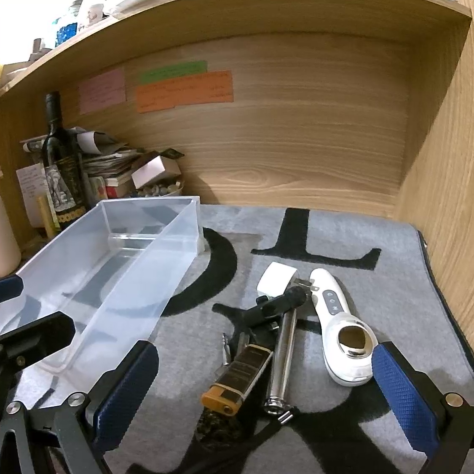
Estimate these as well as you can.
Side to side, the width of the small white block near [277, 278] is about 4 cm.
When the black handle near [279, 303] and the metal rod near [285, 352] are compared by distance to the camera, the closer is the metal rod.
The small white block near [277, 278] has a depth from the camera of 25 cm.
